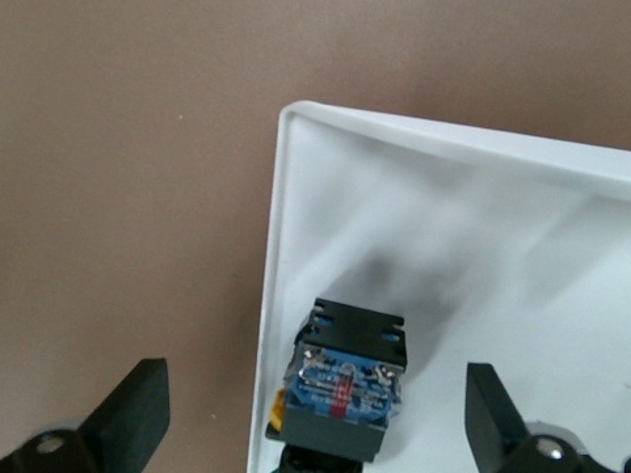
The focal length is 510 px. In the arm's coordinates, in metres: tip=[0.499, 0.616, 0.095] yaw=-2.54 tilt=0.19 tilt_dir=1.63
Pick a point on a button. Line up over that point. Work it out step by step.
Button: pixel (345, 380)
Where the gripper would land: (321, 375)
Error right in the image ≈ 0.008 m
Error up in the image ≈ -0.001 m
Image right, in the arm's axes = (cos(yaw), sin(yaw)) = (cos(-2.54), sin(-2.54)) = (-0.824, -0.566)
Image up, in the arm's axes = (-sin(yaw), cos(yaw)) = (0.566, -0.824)
Move = error right * image right + error up * image up = 0.008 * (-0.824, -0.566) + (-0.001) * (0.566, -0.824) = (-0.007, -0.004) m
Target = tip + move = (0.499, 0.616) + (-0.007, -0.004) = (0.492, 0.612) m
Distance to move = sqrt((-0.007)^2 + (-0.004)^2) = 0.008 m
Lined up already (within 0.02 m)? 0.008 < 0.02, so yes
